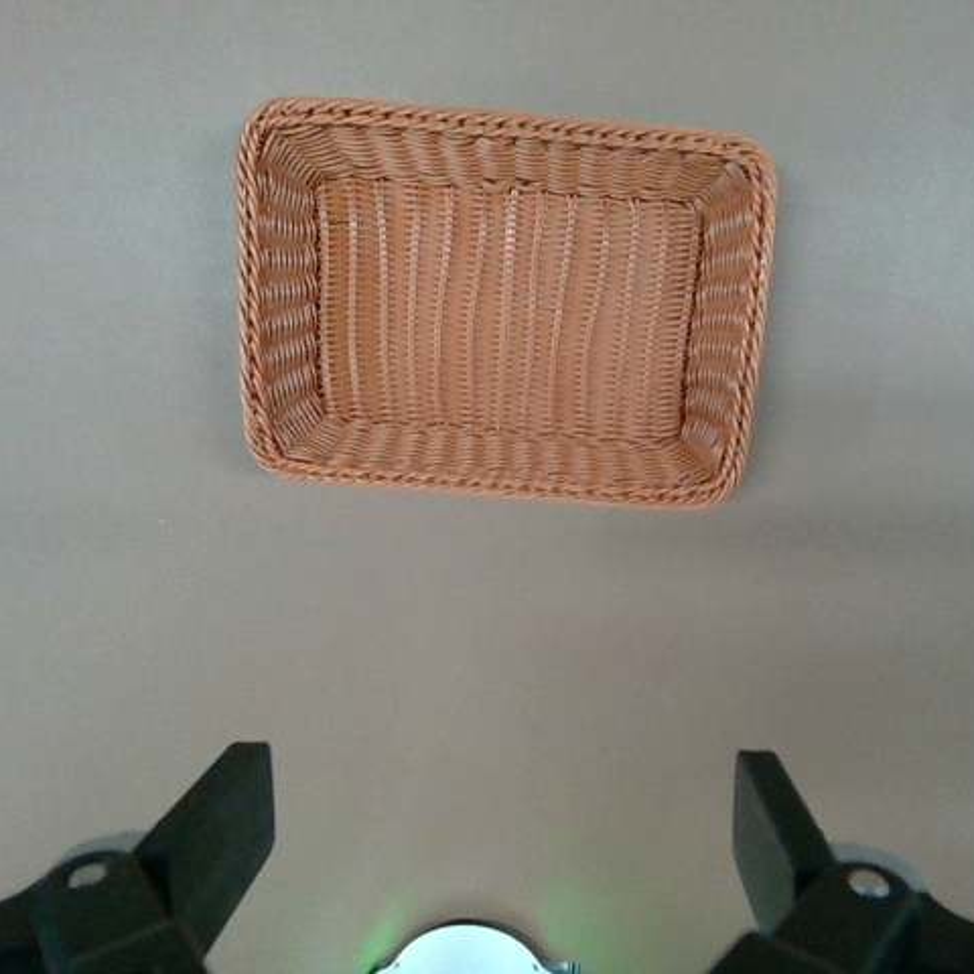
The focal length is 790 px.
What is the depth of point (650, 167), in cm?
51.7
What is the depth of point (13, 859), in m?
0.683
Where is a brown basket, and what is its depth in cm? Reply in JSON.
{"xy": [496, 303], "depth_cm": 57.0}
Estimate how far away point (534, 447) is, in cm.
58.2
